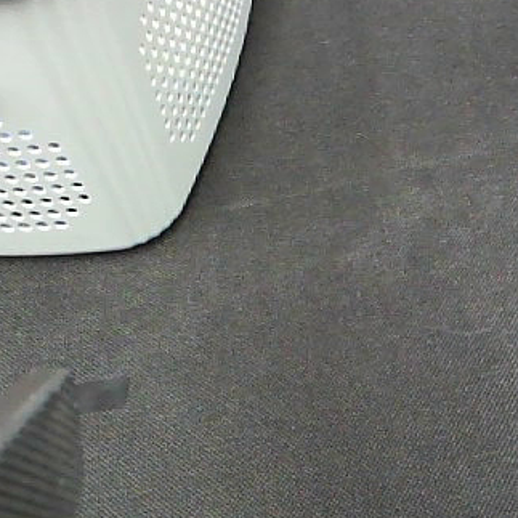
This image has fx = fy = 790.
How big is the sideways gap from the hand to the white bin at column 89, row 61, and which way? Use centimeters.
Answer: 9.1 to the left
